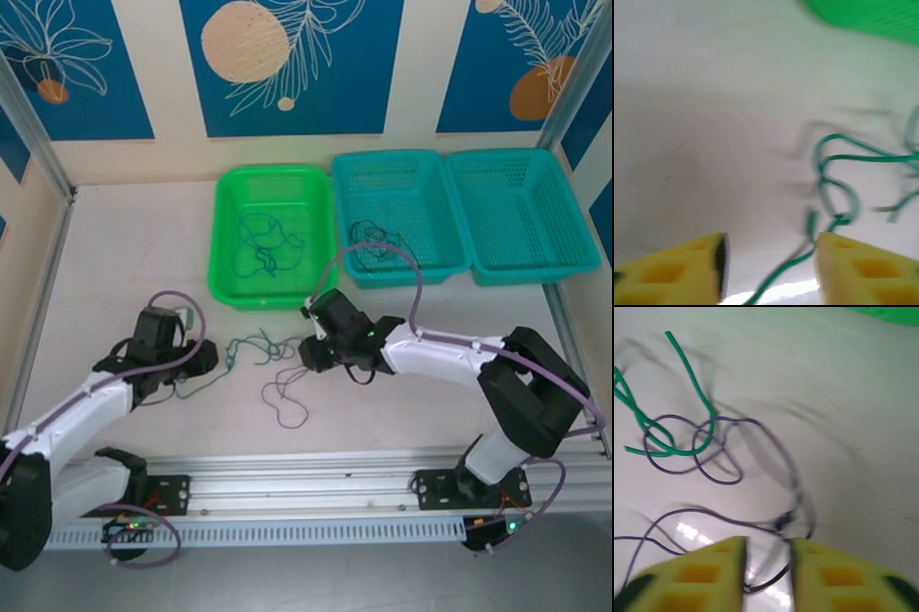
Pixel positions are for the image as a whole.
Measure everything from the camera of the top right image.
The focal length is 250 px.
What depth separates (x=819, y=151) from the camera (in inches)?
6.12

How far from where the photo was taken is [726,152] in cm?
13.4

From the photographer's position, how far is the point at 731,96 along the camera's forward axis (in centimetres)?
13.7

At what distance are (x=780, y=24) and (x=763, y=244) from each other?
0.130m

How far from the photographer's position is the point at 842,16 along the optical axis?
0.144 m

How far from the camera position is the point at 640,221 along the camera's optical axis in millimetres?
117

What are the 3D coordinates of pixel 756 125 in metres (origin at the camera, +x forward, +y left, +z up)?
(0.142, 0.006, 0.015)

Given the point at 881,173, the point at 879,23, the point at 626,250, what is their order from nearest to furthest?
the point at 626,250
the point at 879,23
the point at 881,173

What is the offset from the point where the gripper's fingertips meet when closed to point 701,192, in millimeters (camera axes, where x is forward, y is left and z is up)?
(34, 35, 14)

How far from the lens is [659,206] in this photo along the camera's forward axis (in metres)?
0.120

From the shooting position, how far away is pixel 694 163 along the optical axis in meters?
0.128

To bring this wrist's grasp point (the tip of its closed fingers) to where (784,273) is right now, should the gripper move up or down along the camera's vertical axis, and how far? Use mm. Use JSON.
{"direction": "down", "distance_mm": 34}

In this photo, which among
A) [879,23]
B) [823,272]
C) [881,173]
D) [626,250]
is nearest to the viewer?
[823,272]

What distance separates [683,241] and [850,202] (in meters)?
0.103

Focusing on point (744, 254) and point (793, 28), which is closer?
point (744, 254)

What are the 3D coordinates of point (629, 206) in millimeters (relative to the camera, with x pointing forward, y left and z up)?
(115, 64, -25)

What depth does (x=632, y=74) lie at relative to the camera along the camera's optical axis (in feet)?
0.394

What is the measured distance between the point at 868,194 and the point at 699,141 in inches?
4.53

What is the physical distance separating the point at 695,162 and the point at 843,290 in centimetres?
9.1

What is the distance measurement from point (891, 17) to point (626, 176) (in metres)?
0.159

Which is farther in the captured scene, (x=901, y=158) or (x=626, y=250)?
(x=901, y=158)

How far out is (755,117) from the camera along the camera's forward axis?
0.142 m

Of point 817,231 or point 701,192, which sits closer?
point 701,192

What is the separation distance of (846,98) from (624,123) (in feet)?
0.434

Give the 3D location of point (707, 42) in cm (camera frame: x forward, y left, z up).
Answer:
(13.5, 3.2, 6.0)

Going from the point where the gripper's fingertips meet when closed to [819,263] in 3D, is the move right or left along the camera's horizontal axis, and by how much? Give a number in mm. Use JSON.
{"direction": "right", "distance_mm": 17}

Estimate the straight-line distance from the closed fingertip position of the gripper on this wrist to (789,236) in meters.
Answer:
0.053
